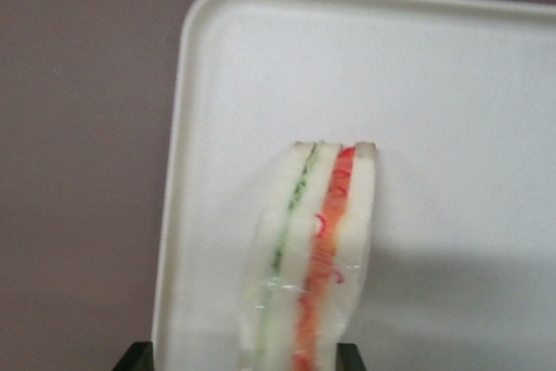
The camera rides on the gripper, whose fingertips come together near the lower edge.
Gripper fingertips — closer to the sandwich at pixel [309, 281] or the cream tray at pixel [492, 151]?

the sandwich

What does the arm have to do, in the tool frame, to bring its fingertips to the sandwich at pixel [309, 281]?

right 2.4 cm, up 2.9 cm, forward 0.6 cm

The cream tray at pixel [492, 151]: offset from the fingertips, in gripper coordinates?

right 12.9 cm, up 7.9 cm, forward 7.8 cm

